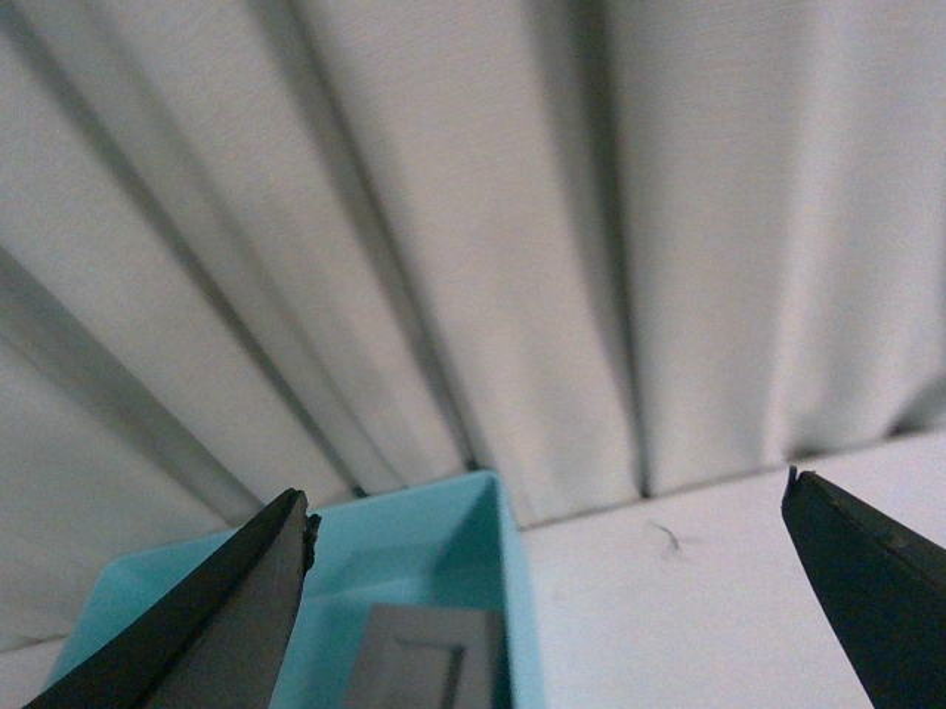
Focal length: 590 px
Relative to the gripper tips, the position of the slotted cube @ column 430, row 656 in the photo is lower.
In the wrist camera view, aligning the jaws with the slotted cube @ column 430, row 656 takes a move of 3.2 centimeters to the left and 23.3 centimeters down.
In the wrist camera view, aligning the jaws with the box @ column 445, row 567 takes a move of 3.0 centimeters to the left and 28.4 centimeters down.
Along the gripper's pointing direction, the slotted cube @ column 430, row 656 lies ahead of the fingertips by 12.2 centimeters.
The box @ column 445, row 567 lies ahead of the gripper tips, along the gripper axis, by 22.7 centimeters.
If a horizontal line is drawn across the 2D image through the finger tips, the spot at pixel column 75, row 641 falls below it.
